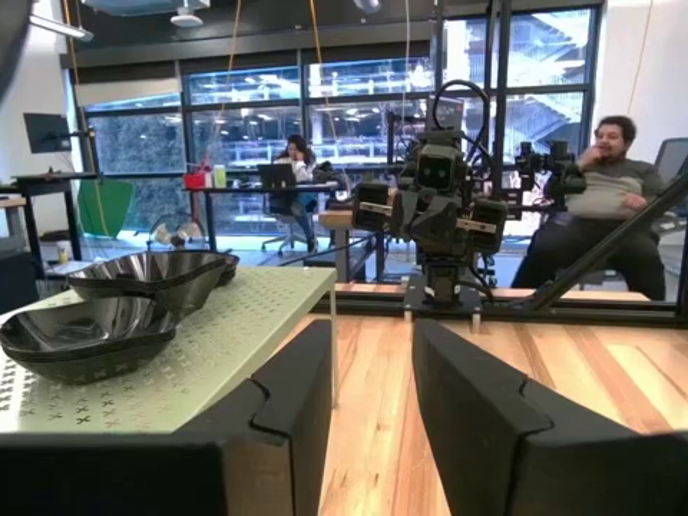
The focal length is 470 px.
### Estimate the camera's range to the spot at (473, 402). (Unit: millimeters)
72 mm

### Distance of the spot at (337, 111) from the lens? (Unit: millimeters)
3928 mm

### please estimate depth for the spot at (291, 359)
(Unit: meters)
0.082 m

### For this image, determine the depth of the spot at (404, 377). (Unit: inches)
22.4 in

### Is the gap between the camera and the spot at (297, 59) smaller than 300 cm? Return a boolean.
false

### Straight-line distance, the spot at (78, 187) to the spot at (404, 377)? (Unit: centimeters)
417.7 cm

